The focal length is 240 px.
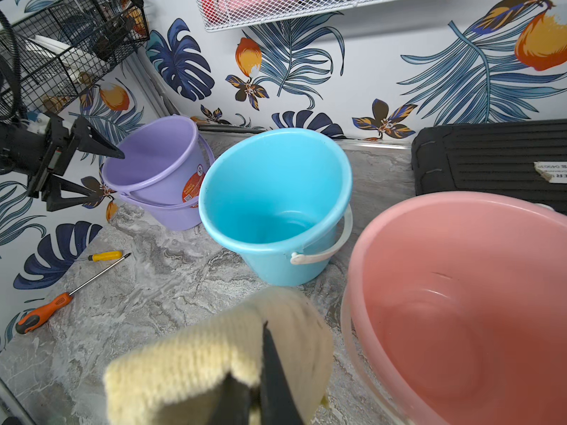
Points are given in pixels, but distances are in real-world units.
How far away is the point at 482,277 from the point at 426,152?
0.221 metres

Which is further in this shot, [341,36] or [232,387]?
[341,36]

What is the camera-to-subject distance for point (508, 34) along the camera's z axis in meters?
0.408

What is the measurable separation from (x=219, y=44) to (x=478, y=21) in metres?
0.496

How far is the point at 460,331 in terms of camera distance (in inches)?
14.05

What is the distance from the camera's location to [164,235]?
0.570m

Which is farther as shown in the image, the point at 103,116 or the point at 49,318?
the point at 103,116

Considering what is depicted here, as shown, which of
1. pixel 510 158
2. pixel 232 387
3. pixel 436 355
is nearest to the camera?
pixel 232 387

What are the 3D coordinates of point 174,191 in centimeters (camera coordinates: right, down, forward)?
(-21.6, -3.9, 44.6)

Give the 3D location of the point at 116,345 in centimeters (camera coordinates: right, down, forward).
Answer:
(-32.7, 24.3, 43.3)

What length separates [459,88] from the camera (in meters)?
0.487

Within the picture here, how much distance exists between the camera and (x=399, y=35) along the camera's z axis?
0.445 m

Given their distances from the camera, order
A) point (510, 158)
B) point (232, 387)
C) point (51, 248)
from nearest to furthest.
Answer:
point (232, 387) → point (510, 158) → point (51, 248)

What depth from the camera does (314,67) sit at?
1.753ft

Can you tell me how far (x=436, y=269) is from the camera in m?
0.360

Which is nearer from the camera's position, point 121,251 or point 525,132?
point 525,132

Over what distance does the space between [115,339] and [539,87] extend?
2.878 ft

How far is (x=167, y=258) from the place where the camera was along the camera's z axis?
0.533 m

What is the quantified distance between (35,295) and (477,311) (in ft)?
2.945

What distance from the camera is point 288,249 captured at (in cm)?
26.6

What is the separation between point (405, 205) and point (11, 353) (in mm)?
776

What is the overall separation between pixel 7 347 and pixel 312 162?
2.370 ft

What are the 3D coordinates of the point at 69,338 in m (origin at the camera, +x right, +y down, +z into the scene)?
(-0.441, 0.243, 0.444)
